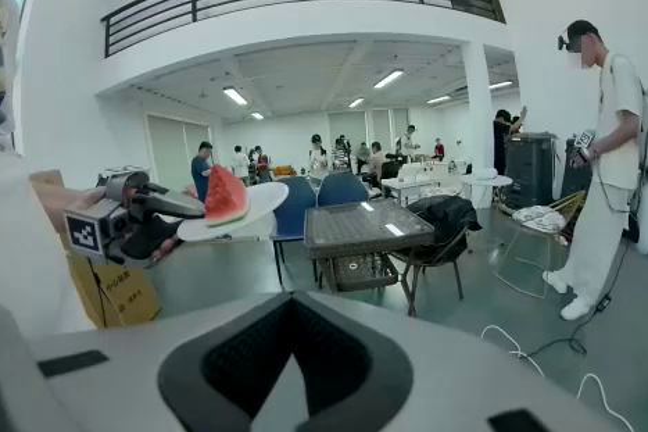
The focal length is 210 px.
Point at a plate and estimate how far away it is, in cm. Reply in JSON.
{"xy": [265, 197], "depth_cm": 26.8}
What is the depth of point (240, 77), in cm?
358.3
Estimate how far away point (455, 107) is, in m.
5.348
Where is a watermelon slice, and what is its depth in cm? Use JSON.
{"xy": [225, 197], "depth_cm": 24.4}
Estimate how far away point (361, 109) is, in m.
5.693
